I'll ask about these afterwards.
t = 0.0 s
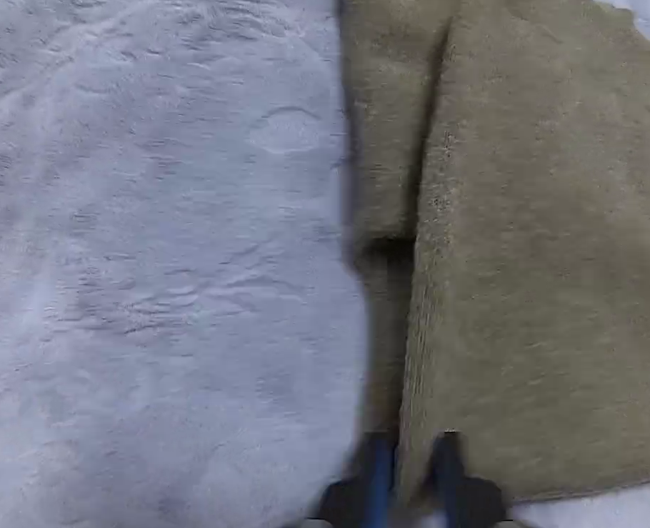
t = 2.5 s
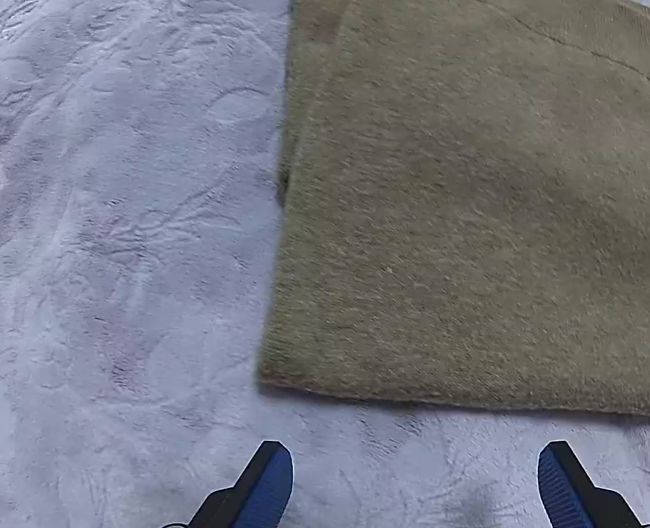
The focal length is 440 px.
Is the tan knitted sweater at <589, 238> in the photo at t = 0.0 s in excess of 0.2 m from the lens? No.
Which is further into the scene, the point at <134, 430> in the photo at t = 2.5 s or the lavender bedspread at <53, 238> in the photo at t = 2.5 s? The lavender bedspread at <53, 238> in the photo at t = 2.5 s.
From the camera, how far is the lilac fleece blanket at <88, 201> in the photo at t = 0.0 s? 0.130 m.
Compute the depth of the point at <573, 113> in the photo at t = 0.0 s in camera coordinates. 0.172 m.
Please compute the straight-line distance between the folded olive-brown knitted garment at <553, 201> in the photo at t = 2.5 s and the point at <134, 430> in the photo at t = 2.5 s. 0.202 m.
